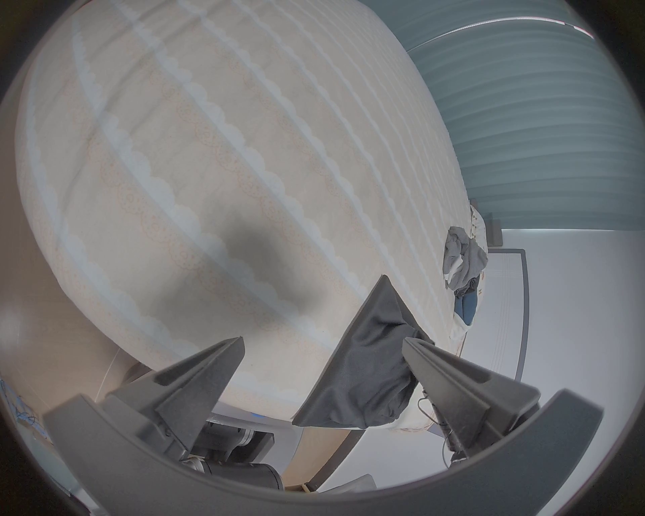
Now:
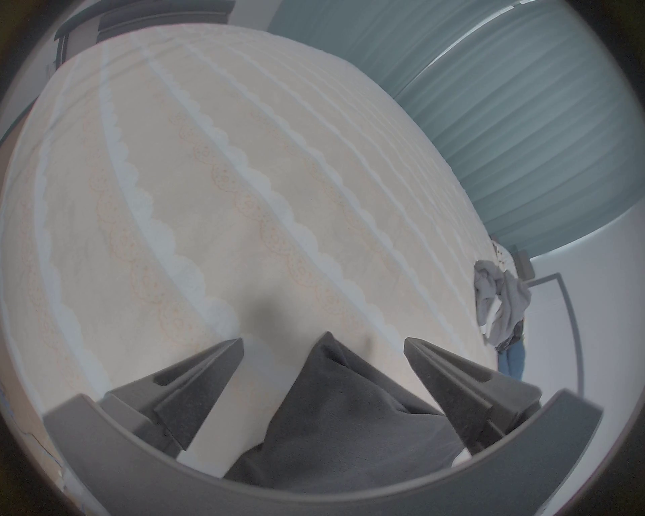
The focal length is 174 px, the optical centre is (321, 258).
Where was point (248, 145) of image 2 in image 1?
[337, 154]
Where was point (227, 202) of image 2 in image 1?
[336, 202]
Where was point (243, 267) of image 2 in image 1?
[347, 239]
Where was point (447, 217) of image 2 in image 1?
[436, 192]
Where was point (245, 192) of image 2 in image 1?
[343, 195]
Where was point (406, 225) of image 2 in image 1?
[410, 205]
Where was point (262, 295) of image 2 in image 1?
[354, 252]
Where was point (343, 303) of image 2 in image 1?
[380, 254]
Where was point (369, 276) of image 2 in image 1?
[390, 240]
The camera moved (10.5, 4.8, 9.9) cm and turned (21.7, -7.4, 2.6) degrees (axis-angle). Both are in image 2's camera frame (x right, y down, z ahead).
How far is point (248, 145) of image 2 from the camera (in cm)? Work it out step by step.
In image 1: (337, 154)
Lens distortion: too large to triangulate
Depth ≈ 12.7 cm
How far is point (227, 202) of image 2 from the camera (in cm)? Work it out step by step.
In image 1: (336, 202)
Lens distortion: too large to triangulate
Depth ≈ 10.4 cm
